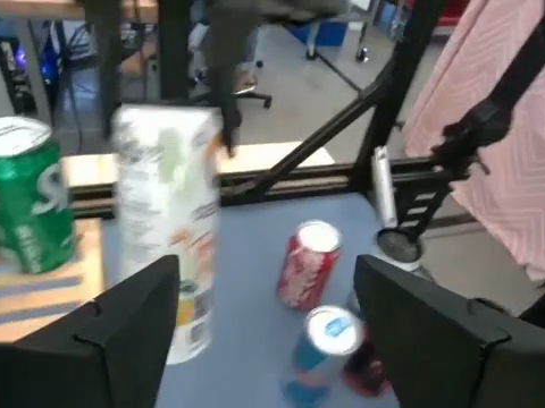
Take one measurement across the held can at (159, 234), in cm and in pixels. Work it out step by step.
Real size: about 5.6 cm
Edges: (119, 234), (216, 234)
Size in pixels = 216 - 119 = 97 px
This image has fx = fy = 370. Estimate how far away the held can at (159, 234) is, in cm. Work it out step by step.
Depth = focal length * real size / size in pixels = 370 * 5.6 / 97 = 21.4 cm
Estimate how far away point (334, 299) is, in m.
0.53
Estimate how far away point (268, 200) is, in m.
0.68
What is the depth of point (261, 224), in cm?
63.3
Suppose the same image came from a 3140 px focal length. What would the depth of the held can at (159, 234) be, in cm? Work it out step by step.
Depth = focal length * real size / size in pixels = 3140 * 5.6 / 97 = 181.3 cm
